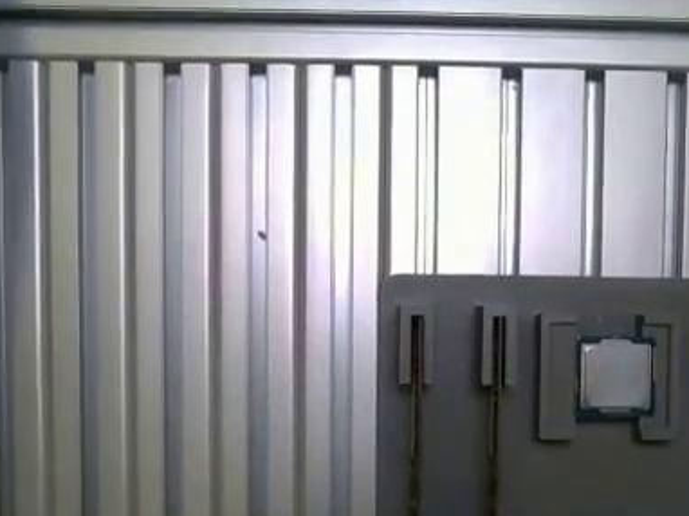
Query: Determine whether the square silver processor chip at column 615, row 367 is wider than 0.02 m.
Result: Yes.
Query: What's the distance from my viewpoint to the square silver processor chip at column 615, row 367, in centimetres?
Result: 32
